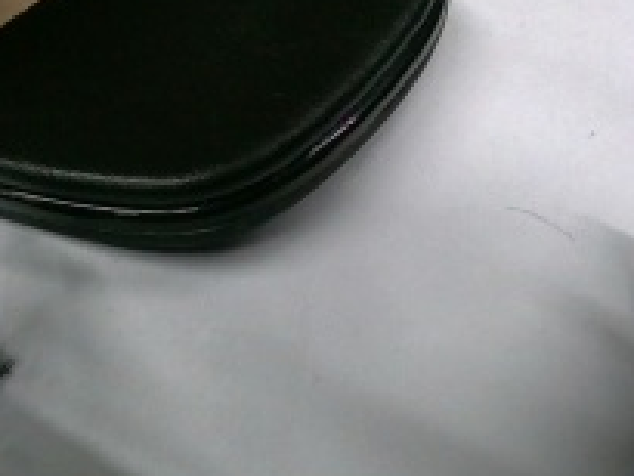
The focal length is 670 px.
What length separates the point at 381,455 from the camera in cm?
9.7

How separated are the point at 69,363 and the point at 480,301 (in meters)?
0.063

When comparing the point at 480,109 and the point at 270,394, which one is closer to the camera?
the point at 270,394

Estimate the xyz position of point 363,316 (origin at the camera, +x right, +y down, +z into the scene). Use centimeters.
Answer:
(0.7, 1.2, 10.5)

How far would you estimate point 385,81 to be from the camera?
0.105m

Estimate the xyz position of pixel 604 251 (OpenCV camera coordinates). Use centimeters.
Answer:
(4.5, 0.2, 11.2)

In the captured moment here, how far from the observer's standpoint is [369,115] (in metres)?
0.104

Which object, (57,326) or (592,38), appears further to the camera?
(592,38)

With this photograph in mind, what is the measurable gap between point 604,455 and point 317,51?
0.072 metres

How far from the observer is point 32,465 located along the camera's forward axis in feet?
0.301

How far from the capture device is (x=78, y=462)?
93mm

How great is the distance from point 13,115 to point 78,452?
49 mm

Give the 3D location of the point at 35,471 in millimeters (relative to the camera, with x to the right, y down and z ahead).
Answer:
(-39, 32, 91)

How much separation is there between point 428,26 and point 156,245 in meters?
0.057

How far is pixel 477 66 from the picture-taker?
0.406ft

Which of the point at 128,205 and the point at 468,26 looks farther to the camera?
the point at 468,26

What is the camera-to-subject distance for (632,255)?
0.113m

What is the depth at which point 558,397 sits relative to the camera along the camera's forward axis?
0.338ft

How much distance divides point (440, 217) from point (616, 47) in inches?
1.98

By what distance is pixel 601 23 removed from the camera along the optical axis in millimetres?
130
